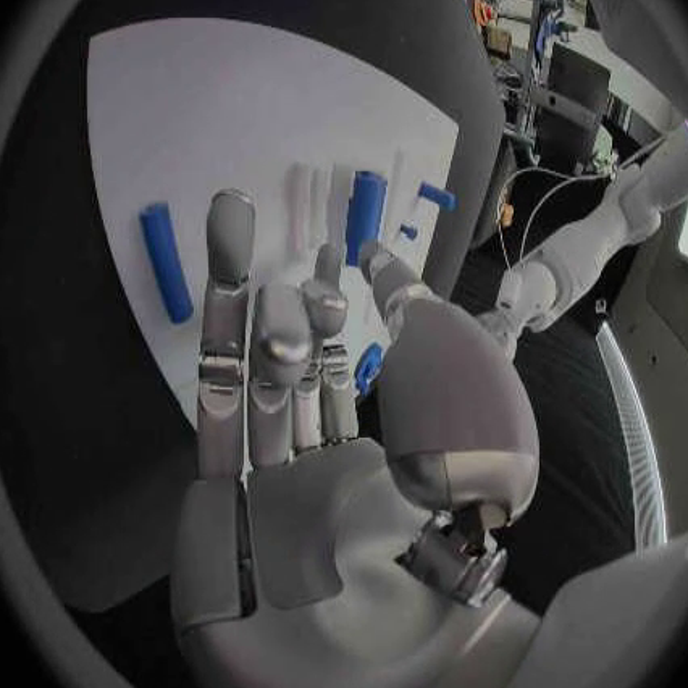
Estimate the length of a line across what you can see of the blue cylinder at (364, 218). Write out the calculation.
Real span ~ 2.5 cm
Edges: (348, 216), (380, 221)
Span in pixels = sqrt((380 - 348)**2 + (221 - 216)**2) = 32 px
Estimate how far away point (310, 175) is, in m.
0.14
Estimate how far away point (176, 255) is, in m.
0.08
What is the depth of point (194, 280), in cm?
10.7
